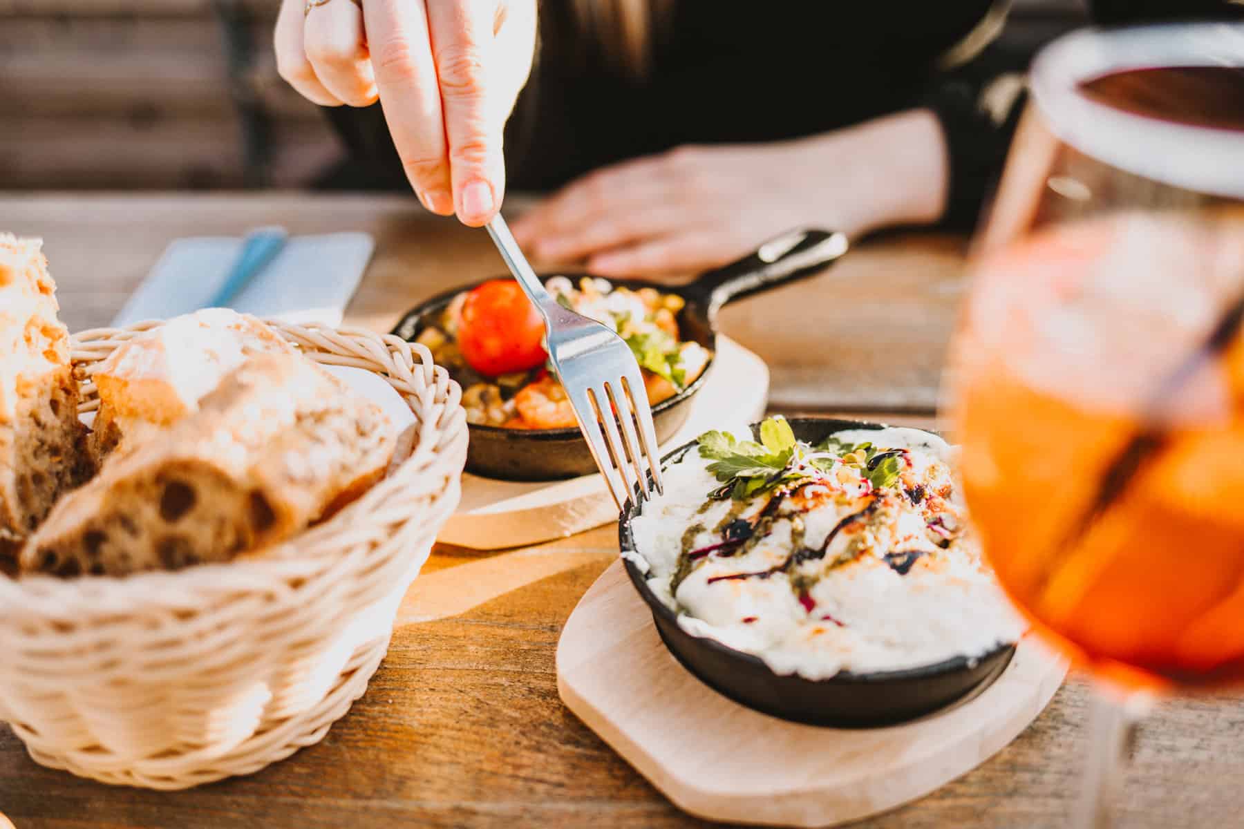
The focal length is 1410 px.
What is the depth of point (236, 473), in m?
0.442
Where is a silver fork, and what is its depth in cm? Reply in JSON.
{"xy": [595, 383], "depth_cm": 57.0}
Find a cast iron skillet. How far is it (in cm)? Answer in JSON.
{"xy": [692, 327], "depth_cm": 70.4}
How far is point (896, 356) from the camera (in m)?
0.730
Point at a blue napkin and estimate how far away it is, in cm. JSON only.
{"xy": [269, 292], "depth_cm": 78.1}
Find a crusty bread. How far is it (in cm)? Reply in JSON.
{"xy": [222, 474], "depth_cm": 44.1}
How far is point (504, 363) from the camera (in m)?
0.662
